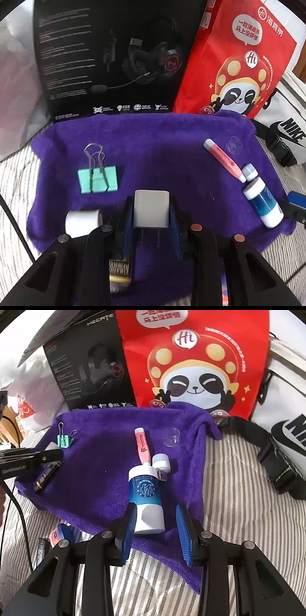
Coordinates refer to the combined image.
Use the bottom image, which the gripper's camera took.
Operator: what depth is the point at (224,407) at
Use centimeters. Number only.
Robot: 22.2
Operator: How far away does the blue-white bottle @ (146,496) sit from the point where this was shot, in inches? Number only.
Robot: 5.7
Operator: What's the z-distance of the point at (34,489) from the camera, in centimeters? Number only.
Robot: 20.2
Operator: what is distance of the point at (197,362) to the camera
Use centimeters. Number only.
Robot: 17.3
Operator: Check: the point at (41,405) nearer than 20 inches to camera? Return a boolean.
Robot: True
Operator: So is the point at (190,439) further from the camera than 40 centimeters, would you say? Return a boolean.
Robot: False
